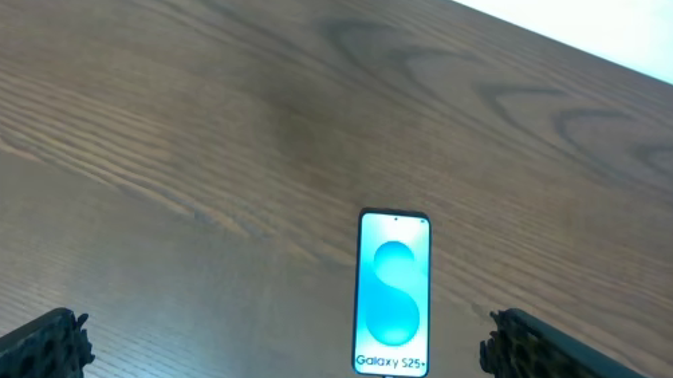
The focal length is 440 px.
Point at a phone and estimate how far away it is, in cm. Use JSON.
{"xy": [394, 232], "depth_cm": 44.7}
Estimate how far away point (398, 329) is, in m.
0.426
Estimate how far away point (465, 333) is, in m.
0.440
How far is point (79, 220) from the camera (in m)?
0.425
